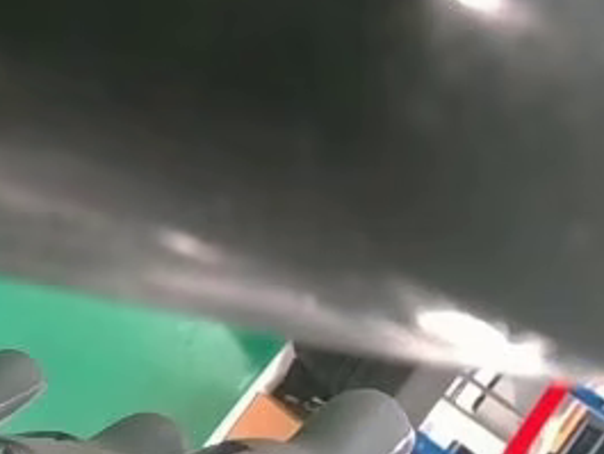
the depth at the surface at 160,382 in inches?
26.4 inches

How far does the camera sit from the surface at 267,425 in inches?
34.6 inches

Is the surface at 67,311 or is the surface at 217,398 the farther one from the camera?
the surface at 217,398

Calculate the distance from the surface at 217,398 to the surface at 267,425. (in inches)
4.3 inches

